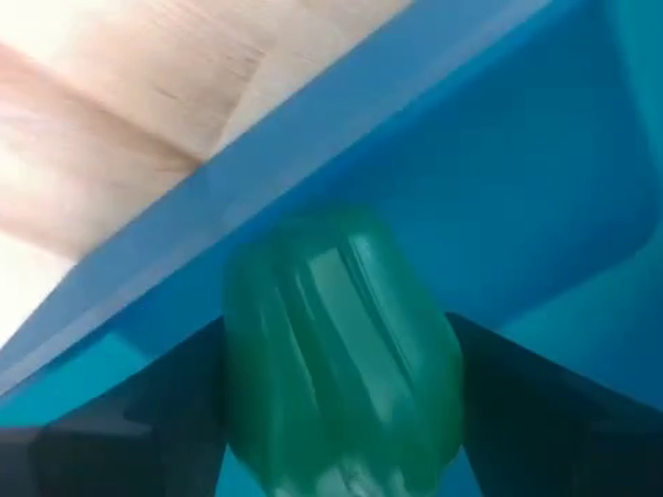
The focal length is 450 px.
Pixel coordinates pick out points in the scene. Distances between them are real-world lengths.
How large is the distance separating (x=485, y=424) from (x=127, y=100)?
0.361 ft

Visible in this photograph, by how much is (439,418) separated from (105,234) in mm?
108

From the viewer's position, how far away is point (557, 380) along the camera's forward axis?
0.073 metres

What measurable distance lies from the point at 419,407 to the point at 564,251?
105mm

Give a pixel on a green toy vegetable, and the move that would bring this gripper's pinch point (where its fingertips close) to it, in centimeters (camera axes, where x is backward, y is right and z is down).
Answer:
(339, 347), offset (3.4, -0.2, -0.2)

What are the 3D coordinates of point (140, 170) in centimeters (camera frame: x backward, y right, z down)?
(-12.2, -5.4, -2.2)

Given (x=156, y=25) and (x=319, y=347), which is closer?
(x=319, y=347)

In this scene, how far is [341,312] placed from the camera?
7.7 cm

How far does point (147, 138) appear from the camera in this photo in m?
0.117

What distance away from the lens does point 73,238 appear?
0.131 m

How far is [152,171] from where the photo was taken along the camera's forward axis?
12.3 cm

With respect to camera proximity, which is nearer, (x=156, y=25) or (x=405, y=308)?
(x=405, y=308)

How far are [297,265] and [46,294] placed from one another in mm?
107

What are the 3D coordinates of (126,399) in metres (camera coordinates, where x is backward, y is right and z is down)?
(-0.062, -0.030, 0.022)

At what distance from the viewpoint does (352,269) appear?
0.260 feet

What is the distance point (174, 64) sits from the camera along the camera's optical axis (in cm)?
10.7

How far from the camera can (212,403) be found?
7.8 centimetres

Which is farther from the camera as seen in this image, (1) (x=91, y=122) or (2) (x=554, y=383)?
(1) (x=91, y=122)
